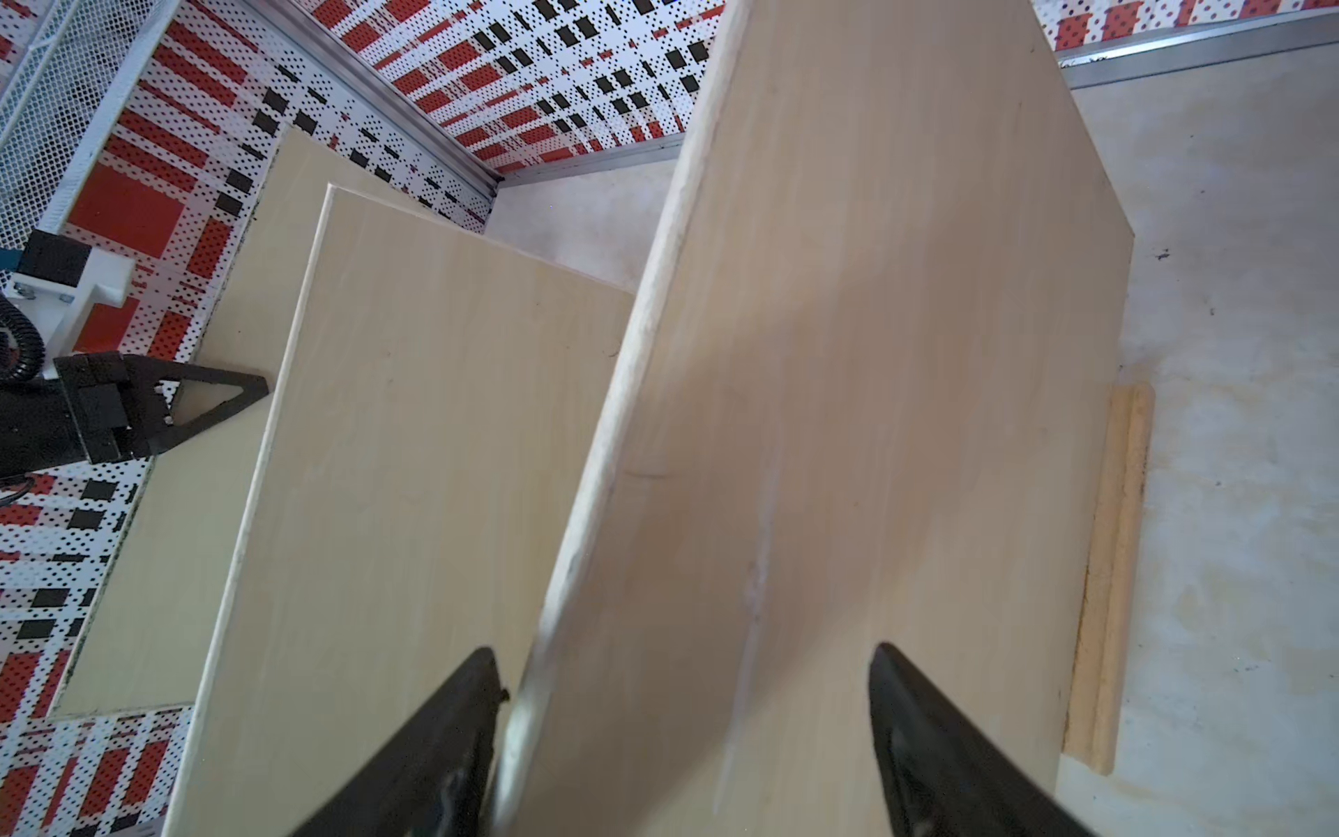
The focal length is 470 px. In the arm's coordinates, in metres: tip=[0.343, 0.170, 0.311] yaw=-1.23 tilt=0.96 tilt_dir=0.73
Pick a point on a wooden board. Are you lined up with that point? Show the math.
Wooden board: at (844, 466)
Going straight down, the gripper lands at: (690, 676)
Offset right in the image ≈ 0.032 m
Offset up in the image ≈ 0.047 m
Image right, in the arm's axes = (cos(yaw), sin(yaw)) = (cos(-1.23), sin(-1.23)) = (0.334, -0.942)
Image up, in the arm's axes = (-sin(yaw), cos(yaw)) = (0.942, 0.334)
Move = offset right * image right + offset up * image up = 0.032 * (0.334, -0.942) + 0.047 * (0.942, 0.334) = (0.055, -0.014) m
Goal = tip + move = (0.343, 0.170) + (0.055, -0.014) = (0.398, 0.156) m
Length of the move = sqrt(0.055^2 + (-0.014)^2) = 0.057 m
Lined up (within 0.02 m)? 0.057 >= 0.02, so no
